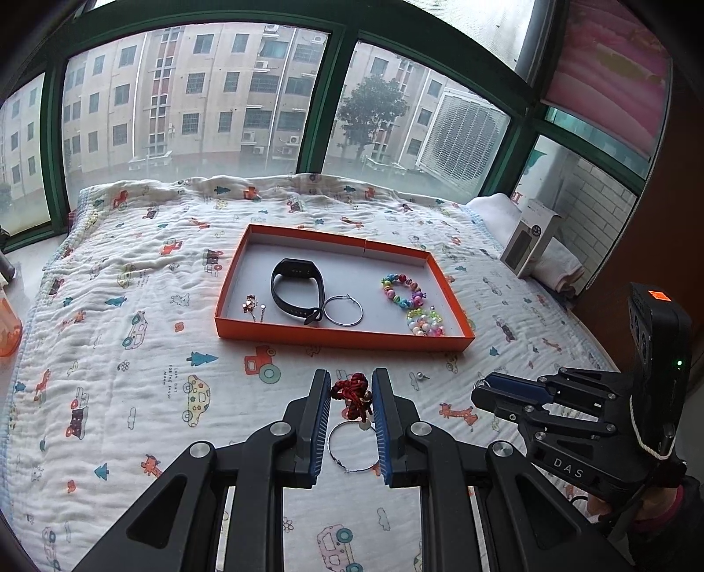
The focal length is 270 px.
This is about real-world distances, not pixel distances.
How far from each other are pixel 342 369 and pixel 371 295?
0.430 feet

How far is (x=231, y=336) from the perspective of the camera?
0.855ft

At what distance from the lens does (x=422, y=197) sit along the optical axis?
0.677 metres

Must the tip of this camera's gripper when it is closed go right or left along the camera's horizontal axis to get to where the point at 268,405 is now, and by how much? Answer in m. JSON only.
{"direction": "left", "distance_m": 0.076}

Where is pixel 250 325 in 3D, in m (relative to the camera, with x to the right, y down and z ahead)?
(-0.100, 0.019, 0.251)

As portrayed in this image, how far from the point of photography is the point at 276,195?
0.499 meters

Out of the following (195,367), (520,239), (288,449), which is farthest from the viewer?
(520,239)

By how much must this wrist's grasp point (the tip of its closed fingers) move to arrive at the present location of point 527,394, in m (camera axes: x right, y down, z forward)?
(0.133, 0.033, 0.036)

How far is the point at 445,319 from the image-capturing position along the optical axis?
0.373 metres

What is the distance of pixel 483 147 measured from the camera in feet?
2.220

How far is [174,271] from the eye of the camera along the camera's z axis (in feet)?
1.013

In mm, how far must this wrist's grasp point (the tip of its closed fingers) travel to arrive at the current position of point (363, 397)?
14

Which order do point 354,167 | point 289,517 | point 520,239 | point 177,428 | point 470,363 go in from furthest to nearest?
point 354,167 → point 520,239 → point 470,363 → point 177,428 → point 289,517

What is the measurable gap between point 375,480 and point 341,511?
41mm

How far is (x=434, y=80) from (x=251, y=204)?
532mm

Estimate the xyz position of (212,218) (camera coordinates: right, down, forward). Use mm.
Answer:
(-241, -150, 404)

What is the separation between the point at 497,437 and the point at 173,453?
32.4 centimetres

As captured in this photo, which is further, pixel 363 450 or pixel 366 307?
pixel 366 307

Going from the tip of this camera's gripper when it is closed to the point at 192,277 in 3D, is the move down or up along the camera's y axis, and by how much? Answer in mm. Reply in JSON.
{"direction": "up", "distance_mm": 72}

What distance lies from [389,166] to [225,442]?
2.223 feet

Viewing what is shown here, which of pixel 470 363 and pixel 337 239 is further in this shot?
pixel 337 239

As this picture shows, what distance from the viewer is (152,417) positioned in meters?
0.176

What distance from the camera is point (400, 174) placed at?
65.8 cm

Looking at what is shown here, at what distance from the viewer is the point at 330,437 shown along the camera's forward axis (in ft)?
0.713

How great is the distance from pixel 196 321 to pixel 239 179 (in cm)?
34.7

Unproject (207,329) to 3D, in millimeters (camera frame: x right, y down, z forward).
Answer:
(-158, 26, 263)
